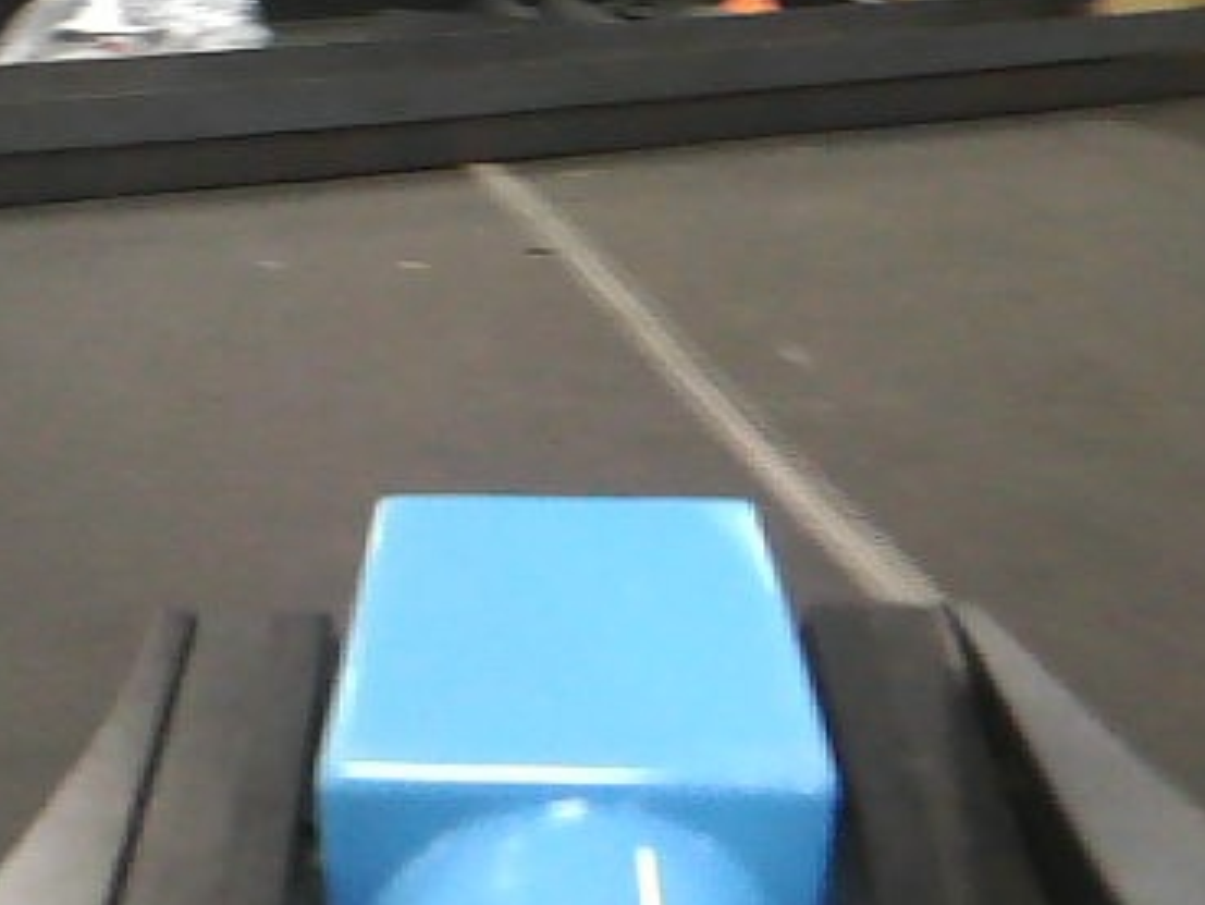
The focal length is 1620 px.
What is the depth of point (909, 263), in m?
1.04
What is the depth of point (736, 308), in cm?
96.9
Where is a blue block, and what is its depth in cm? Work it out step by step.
Position in the image: (579, 782)
Edge pixels: (321, 810), (834, 810)
Span in pixels = 834 - 321 = 513 px
Physical span ≈ 2.8 cm
Depth = focal length · physical span / span in pixels = 1620 · 2.8 / 513 = 8.8 cm
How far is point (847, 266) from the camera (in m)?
1.03
